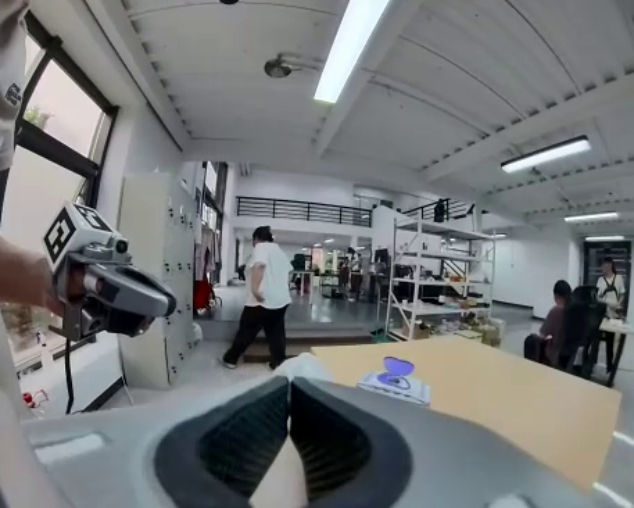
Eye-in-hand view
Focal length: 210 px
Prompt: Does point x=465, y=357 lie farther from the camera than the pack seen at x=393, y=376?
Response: Yep.

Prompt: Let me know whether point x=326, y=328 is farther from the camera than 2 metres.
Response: Yep.

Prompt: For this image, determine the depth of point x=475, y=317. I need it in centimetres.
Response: Approx. 345.3 centimetres.

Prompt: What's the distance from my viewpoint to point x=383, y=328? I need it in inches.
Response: Approx. 134.7 inches.

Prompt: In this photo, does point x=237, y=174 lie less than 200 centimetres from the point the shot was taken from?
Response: Nope.

